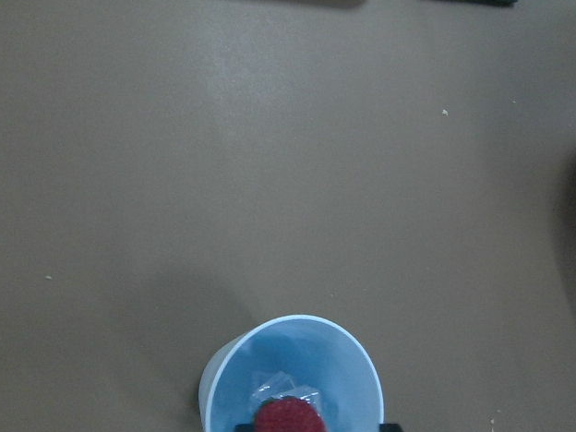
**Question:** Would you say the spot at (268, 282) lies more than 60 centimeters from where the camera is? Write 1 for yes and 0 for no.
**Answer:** 0

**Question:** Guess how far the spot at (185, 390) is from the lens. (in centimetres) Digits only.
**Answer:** 23.8

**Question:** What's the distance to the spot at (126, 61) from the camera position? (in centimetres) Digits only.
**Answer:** 27.7

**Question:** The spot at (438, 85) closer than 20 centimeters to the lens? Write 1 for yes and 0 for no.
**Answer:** 0

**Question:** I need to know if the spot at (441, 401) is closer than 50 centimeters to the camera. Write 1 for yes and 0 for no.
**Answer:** 1

